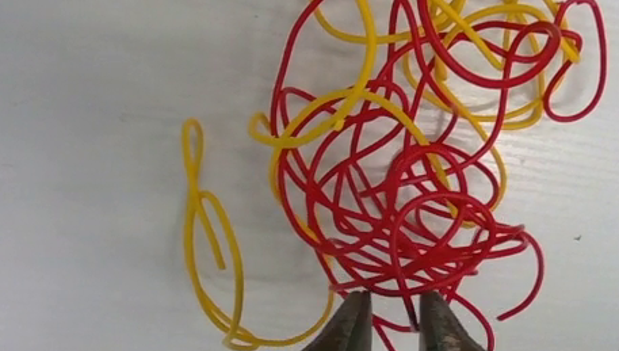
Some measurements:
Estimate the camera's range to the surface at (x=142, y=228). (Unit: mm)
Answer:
about 197 millimetres
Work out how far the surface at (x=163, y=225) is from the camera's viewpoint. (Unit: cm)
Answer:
about 19.7 centimetres
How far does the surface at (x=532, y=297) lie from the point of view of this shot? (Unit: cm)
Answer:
about 20.4 centimetres
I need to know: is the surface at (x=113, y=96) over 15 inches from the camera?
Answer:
no
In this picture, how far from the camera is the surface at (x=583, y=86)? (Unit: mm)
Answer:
about 180 millimetres
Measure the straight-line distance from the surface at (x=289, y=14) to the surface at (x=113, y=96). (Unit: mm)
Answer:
about 57 millimetres
